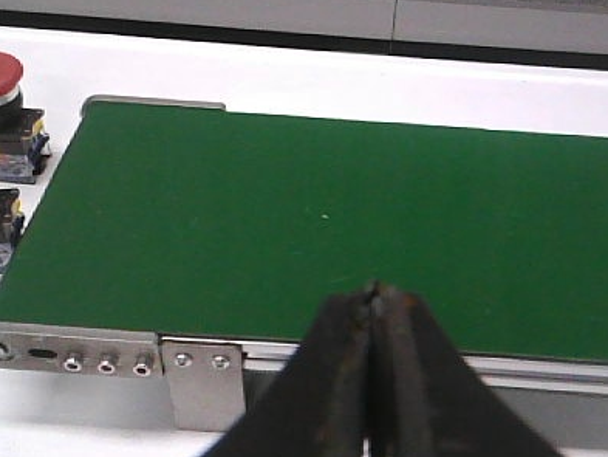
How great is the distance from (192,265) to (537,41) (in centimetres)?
35.2

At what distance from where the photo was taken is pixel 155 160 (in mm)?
399

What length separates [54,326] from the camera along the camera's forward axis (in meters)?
0.328

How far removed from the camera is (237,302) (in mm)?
336

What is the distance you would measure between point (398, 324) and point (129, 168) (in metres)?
0.313

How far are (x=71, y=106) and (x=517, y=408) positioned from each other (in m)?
0.355

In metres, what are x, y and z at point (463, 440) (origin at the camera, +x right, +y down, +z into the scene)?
(0.016, 0.021, 0.076)

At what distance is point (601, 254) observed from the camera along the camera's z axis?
35.2 centimetres

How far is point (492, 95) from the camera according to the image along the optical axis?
1.799 ft

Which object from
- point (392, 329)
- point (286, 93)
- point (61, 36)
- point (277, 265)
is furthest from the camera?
point (61, 36)

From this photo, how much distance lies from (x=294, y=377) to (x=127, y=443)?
0.983 ft

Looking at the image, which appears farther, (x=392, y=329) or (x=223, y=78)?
(x=223, y=78)

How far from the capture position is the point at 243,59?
1.893 feet

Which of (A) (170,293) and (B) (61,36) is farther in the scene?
(B) (61,36)

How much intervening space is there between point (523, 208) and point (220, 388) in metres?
0.169

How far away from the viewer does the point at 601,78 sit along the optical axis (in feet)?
1.848

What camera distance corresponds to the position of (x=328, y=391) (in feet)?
0.287

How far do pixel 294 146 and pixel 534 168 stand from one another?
0.129 metres

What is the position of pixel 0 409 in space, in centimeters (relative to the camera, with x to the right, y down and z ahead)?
(-14.1, 8.4, 38.1)

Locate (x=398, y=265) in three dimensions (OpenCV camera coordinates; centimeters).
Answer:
(4.4, 1.7, 35.0)

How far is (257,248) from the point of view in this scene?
1.173 ft

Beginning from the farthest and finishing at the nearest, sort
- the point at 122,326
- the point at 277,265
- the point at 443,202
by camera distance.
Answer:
the point at 443,202
the point at 277,265
the point at 122,326
